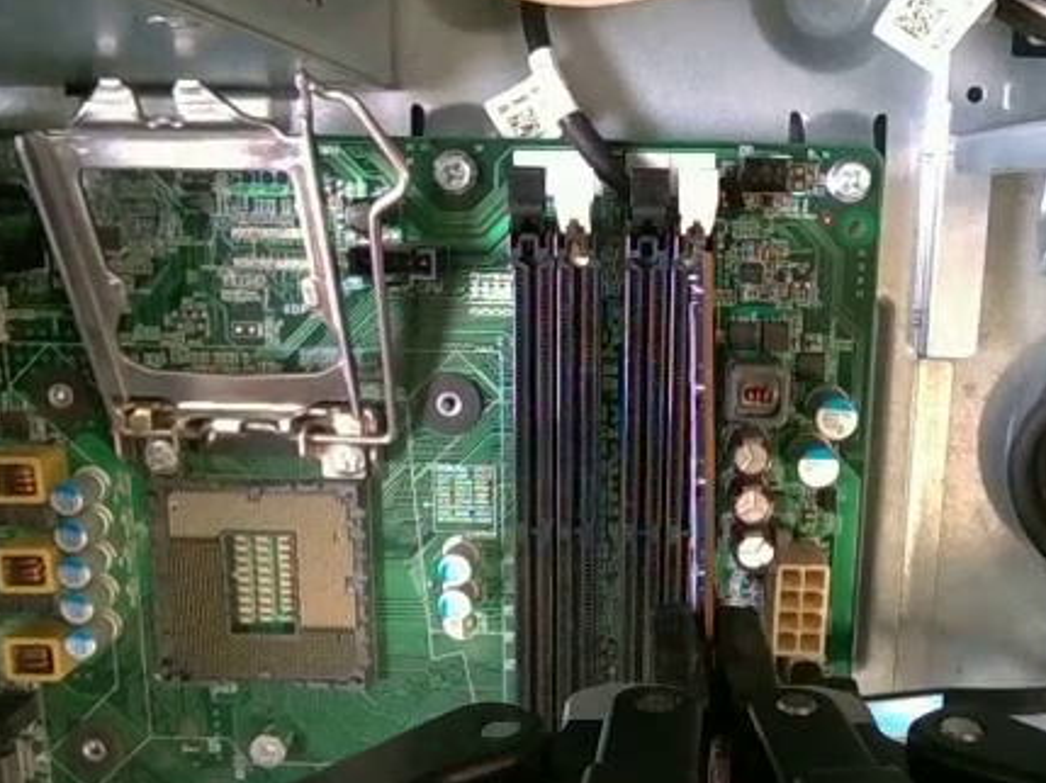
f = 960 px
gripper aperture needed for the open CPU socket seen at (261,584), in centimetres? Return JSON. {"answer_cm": 4.1}
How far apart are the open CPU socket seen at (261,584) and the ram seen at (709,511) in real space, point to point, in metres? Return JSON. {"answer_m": 0.091}
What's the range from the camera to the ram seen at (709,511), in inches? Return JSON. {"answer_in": 6.9}
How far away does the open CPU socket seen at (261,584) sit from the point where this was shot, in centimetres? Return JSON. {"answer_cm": 19.1}
